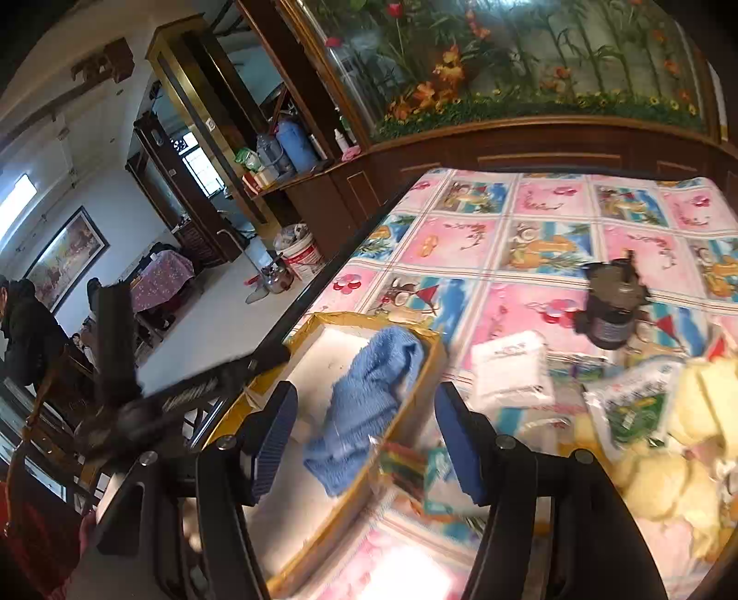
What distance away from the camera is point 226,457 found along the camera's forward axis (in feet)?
0.215

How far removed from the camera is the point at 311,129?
4.389 ft

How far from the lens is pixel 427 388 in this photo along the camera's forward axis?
235mm

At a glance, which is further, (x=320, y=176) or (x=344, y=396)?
(x=320, y=176)

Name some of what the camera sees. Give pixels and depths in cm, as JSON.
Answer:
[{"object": "small colourful packet", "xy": [406, 466], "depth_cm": 18.3}, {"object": "white pack", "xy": [512, 364], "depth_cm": 21.8}, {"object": "patterned desk", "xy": [544, 221], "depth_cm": 34.3}]

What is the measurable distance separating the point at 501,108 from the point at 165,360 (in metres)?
3.335

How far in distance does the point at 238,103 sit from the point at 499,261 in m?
2.239

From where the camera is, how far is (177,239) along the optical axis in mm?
3686

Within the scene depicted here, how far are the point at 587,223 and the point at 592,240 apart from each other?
44mm

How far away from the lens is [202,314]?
2.665 m

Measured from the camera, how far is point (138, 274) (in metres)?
2.788

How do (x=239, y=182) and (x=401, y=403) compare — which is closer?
(x=401, y=403)

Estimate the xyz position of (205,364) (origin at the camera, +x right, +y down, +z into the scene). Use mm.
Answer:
(-1250, 405, 1942)

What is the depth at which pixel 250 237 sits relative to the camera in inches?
143.14

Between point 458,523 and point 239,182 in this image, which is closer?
point 458,523

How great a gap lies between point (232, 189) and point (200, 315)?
1394 mm

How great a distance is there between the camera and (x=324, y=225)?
5.585ft

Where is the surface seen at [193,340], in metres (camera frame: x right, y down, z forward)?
(-1.646, 0.263, 2.355)
